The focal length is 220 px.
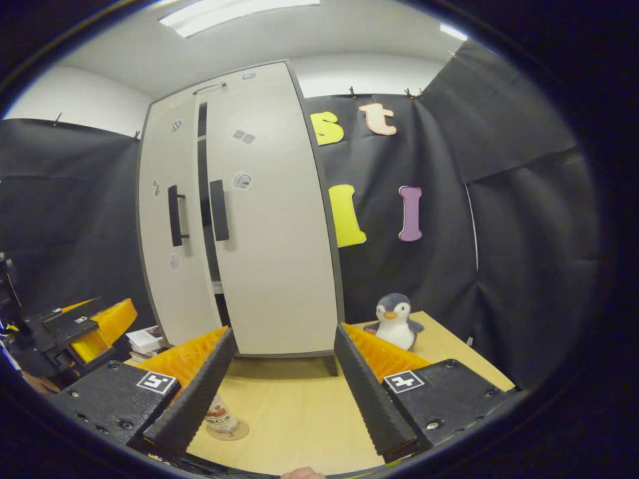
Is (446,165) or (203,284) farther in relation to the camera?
(446,165)

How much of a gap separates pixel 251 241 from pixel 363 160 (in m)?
0.782

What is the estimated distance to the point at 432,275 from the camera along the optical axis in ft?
3.383

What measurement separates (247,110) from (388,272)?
0.982 m

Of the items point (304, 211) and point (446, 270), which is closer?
point (304, 211)

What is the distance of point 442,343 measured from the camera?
0.664m

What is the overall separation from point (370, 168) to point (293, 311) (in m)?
0.826

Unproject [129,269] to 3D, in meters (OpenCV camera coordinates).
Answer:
(-0.975, 0.178, 0.774)

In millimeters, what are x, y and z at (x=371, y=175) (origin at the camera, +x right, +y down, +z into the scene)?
(256, -345, 965)

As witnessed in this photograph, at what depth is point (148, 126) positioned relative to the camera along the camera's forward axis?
41.9cm

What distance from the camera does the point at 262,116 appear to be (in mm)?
438

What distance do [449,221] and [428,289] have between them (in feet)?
1.395

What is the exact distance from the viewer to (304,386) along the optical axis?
490 millimetres

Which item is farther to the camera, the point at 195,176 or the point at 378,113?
the point at 378,113

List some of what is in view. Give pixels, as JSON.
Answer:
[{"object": "coaster", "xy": [237, 434]}]

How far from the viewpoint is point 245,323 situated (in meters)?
0.443

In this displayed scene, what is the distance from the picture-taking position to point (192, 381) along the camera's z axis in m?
0.065

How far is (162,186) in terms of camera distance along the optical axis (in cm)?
42.3
